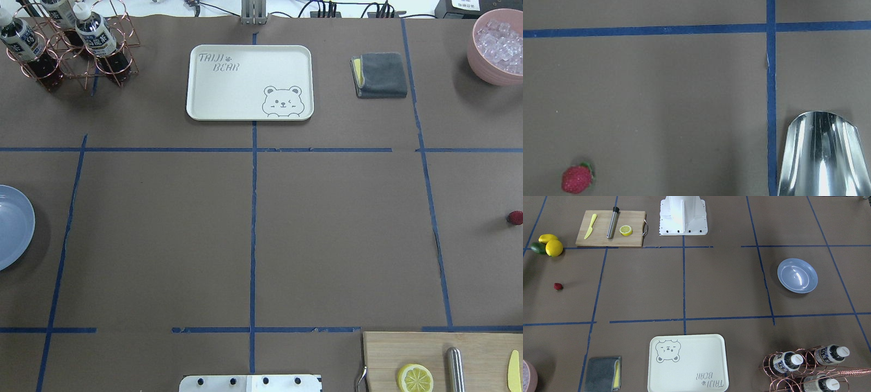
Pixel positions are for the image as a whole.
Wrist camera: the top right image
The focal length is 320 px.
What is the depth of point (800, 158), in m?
0.339
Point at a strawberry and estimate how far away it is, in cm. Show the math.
Pixel: (578, 179)
Edge pixels: (571, 166), (583, 190)
Apparent size = sqrt((583 - 571)**2 + (190 - 166)**2) = 27 px
Actual size ~ 3.1 cm
Depth = focal length * actual size / apparent size = 320 * 3.1 / 27 = 36.7 cm
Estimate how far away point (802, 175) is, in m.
0.336
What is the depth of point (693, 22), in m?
0.371
